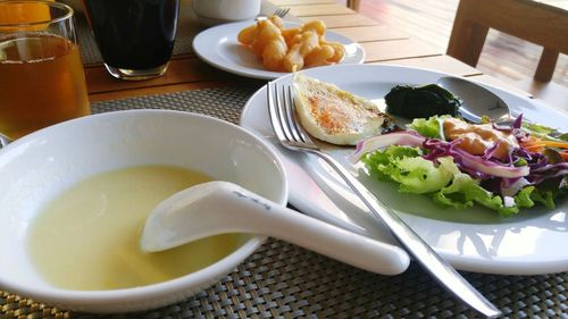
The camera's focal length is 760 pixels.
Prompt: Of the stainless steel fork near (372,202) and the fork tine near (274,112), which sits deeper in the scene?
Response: The fork tine.

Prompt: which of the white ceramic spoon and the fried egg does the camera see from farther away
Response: The fried egg is more distant.

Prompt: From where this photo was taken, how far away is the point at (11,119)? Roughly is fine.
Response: The camera is 472 mm from the point at (11,119).

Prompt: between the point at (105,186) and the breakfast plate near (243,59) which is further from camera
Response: the breakfast plate near (243,59)

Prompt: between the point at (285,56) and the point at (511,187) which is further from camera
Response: The farther one is the point at (285,56).

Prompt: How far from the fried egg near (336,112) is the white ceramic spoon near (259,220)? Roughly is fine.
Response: Around 201 mm.

